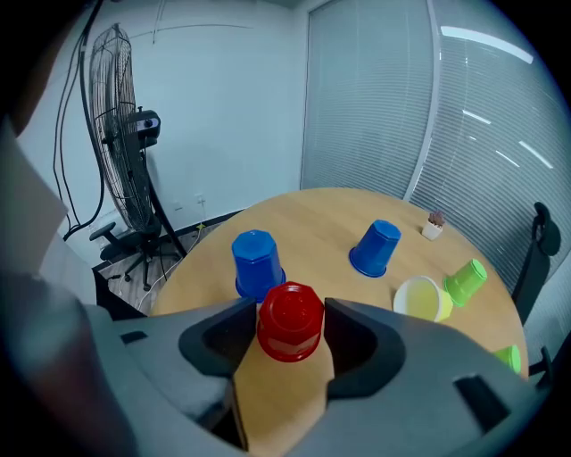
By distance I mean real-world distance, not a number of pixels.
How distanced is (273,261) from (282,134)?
60.81 inches

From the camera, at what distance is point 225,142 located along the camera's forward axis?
3.555 feet

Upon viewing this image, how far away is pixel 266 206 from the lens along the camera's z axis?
366 mm

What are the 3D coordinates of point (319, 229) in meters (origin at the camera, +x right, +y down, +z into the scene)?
(0.072, -0.002, 0.291)

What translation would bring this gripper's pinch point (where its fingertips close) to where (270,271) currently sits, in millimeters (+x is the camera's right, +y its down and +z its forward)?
(-11, -8, 37)

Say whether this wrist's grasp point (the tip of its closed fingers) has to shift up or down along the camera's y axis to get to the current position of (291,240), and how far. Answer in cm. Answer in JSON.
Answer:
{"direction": "up", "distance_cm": 3.4}

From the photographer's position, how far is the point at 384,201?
448 mm

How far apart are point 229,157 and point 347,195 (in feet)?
4.076

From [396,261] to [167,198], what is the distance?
1731 mm

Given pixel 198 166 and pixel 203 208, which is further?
pixel 203 208

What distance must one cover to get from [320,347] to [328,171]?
128.4cm

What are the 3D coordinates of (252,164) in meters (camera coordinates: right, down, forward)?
(-0.370, -0.715, 1.344)

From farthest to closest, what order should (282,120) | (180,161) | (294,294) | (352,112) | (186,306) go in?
(282,120)
(180,161)
(352,112)
(186,306)
(294,294)

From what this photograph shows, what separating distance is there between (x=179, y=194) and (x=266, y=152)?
101.0 cm

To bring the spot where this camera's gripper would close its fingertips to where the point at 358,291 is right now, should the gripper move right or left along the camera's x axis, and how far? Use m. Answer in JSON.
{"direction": "right", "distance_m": 0.113}

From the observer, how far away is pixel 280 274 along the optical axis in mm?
181

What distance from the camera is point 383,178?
77.1 cm

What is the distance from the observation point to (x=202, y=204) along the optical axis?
1329 millimetres

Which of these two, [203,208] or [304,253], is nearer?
[304,253]

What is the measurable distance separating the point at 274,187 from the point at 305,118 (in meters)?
0.861

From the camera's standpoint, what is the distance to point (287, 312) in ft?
0.331

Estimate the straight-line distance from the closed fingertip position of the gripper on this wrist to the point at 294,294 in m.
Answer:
0.014

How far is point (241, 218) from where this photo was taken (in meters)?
0.320

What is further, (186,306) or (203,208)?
(203,208)

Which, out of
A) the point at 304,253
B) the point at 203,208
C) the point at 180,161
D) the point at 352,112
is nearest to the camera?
the point at 304,253

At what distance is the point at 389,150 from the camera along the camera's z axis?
660 mm

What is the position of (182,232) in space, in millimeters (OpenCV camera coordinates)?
(-1234, 20, 1352)
